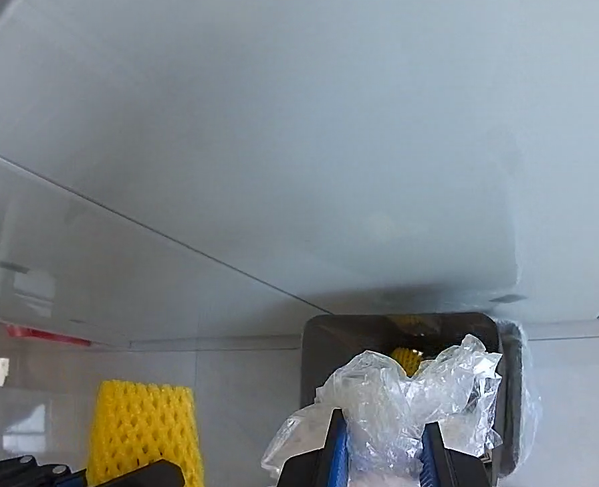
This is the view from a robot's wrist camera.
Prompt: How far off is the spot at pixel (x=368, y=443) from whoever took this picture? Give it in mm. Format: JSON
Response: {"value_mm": 109}

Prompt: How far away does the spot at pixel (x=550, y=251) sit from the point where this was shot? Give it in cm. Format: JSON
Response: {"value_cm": 27.3}

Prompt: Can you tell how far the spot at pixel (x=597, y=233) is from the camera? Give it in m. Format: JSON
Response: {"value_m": 0.229}

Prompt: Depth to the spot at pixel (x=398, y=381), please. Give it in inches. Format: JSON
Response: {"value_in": 4.6}

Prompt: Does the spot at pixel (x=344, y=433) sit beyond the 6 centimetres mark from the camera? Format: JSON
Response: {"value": true}

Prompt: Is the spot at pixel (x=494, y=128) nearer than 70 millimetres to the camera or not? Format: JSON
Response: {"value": false}

